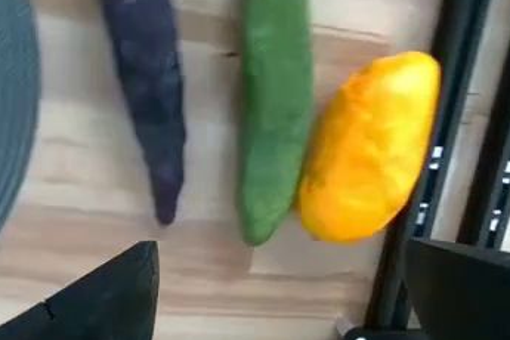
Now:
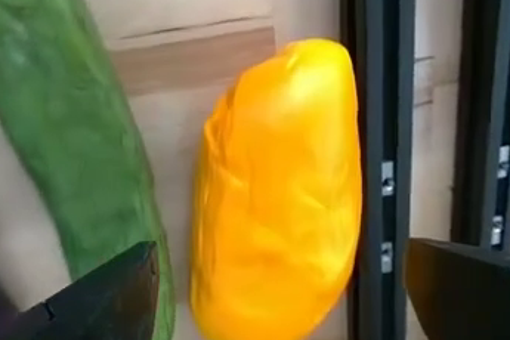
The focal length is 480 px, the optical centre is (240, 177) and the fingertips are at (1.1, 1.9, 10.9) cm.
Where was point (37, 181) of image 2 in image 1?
[250, 81]
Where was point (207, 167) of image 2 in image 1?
[344, 105]
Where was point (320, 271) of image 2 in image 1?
[395, 184]
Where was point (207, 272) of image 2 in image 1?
[326, 167]
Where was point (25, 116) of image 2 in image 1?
[259, 42]
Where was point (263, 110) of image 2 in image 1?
[388, 80]
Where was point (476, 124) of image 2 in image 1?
[495, 145]
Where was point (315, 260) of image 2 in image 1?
[394, 176]
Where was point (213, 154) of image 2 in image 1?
[350, 98]
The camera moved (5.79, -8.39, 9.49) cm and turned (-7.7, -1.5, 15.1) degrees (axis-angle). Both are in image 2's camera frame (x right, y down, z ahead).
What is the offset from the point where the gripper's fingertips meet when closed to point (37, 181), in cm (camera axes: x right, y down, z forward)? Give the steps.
Same point in image 1: (250, 81)
Lens distortion: small
Without the rotation = (250, 81) rotated by (7.7, 1.5, -15.1) degrees = (228, 11)
Parallax in x = 228 - 37 = 191 px
Pixels from centre = 228 - 240 = -12 px
Depth = (focal length * move right - pixels from centre * move ahead) / parallax = (480 * 5.79 - (-12) * 9.49) / 191 = (2779.2 - (-113.88)) / 191 = 2893.08 / 191 = 15.1 cm
Right of the camera = (x - centre x) * depth / focal length = (37 - 240) * 15.1 / 480 = -6.4 cm
Down from the camera = (y - centre y) * depth / focal length = (181 - 177) * 15.1 / 480 = 0.1 cm
From the fingertips = (right, down, depth) - fingertips = (-6.4, 0.1, 15.1) - (1.1, 1.9, 10.9) = (-7.5, -1.8, 4.2) cm
Between the fingers? no
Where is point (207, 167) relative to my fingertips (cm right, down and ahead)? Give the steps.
Same point in image 1: (344, 105)
Lens distortion: small
Without the rotation = (344, 105) rotated by (7.7, 1.5, -15.1) degrees = (329, 10)
Parallax in y = 10 - 167 = -157 px
Pixels from centre = 10 - 177 = -167 px
Depth = (focal length * move down - pixels from centre * move ahead) / parallax = (480 * (-8.39) - (-167) * 9.49) / (-157) = (-4027.2 - (-1584.83)) / (-157) = -2442.37 / (-157) = 15.6 cm
Right of the camera = (x - centre x) * depth / focal length = (207 - 240) * 15.6 / 480 = -1.1 cm
Down from the camera = (y - centre y) * depth / focal length = (167 - 177) * 15.6 / 480 = -0.3 cm
From the fingertips = (right, down, depth) - fingertips = (-1.1, -0.3, 15.6) - (1.1, 1.9, 10.9) = (-2.2, -2.2, 4.7) cm
Between the fingers? no
